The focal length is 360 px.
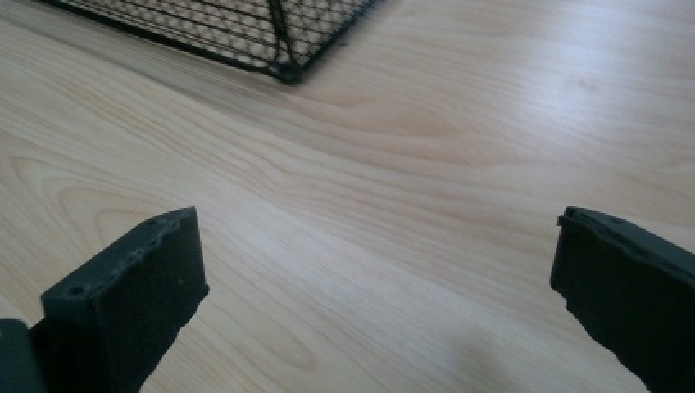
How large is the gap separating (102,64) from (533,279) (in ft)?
0.946

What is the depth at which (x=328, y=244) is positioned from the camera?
0.494 ft

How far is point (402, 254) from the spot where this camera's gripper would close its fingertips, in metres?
0.039

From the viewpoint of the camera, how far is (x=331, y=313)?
134 millimetres

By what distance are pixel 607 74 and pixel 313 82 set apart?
6.56 inches

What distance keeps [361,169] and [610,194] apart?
0.111 meters

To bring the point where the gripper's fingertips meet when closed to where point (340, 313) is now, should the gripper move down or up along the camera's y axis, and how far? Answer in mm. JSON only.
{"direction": "down", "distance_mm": 35}

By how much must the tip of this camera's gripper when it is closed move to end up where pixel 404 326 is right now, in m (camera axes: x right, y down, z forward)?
(0.012, 0.039, 0.017)

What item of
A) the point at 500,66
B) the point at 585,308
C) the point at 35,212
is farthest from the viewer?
the point at 500,66

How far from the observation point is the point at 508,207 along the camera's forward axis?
0.155 meters

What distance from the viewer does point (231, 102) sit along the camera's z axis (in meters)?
0.208

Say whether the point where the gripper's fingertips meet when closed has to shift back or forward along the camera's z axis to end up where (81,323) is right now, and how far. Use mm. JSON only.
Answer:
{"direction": "back", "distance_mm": 58}

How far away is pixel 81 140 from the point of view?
199 millimetres

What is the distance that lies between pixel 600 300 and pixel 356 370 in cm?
7.9

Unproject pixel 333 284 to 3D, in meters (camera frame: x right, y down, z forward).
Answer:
(-0.005, 0.034, 0.140)

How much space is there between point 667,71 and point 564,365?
7.14 inches

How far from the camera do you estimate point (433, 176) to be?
6.59 inches

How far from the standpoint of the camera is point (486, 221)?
0.497 feet

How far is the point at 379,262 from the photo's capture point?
144 mm

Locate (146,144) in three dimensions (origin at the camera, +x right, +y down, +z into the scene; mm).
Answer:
(-109, -29, 193)

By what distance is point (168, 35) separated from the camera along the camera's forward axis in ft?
0.830

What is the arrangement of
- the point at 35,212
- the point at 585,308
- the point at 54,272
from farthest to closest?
the point at 35,212
the point at 54,272
the point at 585,308

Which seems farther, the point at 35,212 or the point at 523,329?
the point at 35,212

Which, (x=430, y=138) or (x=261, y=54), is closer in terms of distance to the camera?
(x=430, y=138)

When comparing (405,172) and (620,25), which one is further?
(620,25)

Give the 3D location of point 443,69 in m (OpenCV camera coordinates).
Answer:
(0.058, -0.076, 0.211)

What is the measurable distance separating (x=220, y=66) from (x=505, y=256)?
0.201 meters
